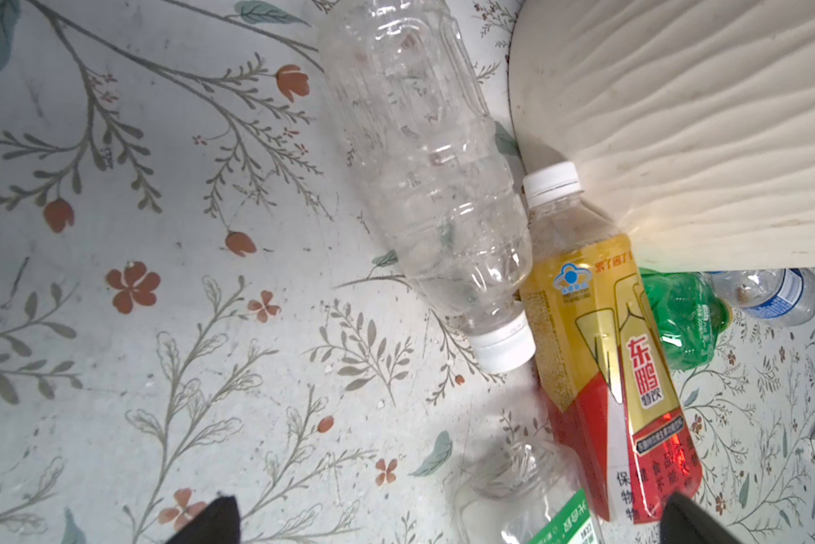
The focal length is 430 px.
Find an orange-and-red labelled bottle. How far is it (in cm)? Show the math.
Position in the image: (605, 378)
Edge pixels: (536, 365), (656, 326)
Apparent size = sqrt((656 - 536)^2 + (365 - 326)^2) = 126 px
Actual size ≈ 6.5 cm
Depth = focal length * actual size / apparent size = 430 * 6.5 / 126 = 22.2 cm
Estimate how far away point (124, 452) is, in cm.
15.0
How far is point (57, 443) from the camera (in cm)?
14.1
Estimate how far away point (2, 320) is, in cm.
13.6
